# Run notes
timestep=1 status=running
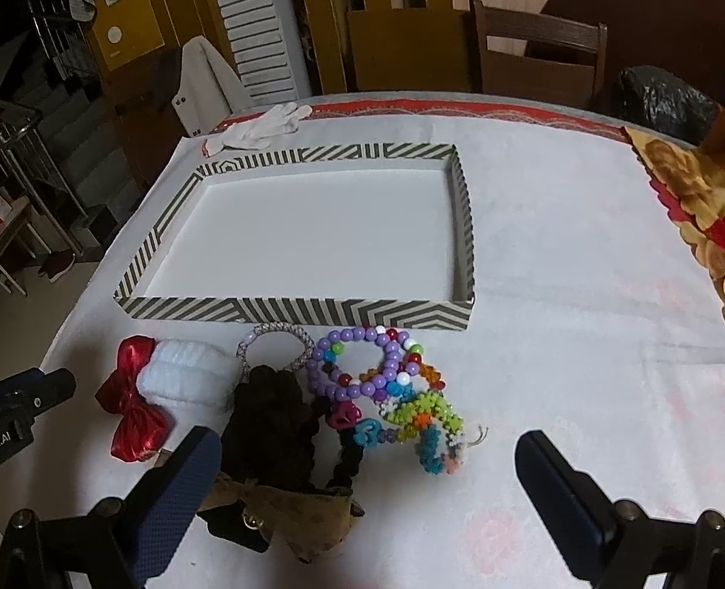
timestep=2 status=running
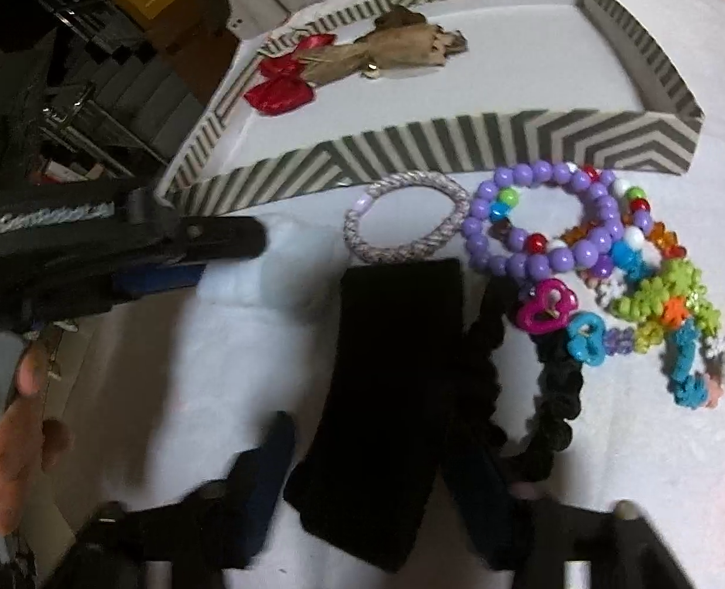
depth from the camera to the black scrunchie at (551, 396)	0.107 m
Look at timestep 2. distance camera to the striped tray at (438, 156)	0.160 m
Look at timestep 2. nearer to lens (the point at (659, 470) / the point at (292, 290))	the point at (659, 470)
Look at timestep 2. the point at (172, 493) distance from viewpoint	0.168 m
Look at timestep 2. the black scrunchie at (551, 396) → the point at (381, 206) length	0.122 m
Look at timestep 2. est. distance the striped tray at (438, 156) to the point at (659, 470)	0.162 m
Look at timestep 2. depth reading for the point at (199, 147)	0.261 m
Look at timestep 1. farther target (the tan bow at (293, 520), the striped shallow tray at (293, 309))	the striped shallow tray
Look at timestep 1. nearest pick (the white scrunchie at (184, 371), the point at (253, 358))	the white scrunchie at (184, 371)
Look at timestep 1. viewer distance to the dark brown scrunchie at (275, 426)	0.193 m
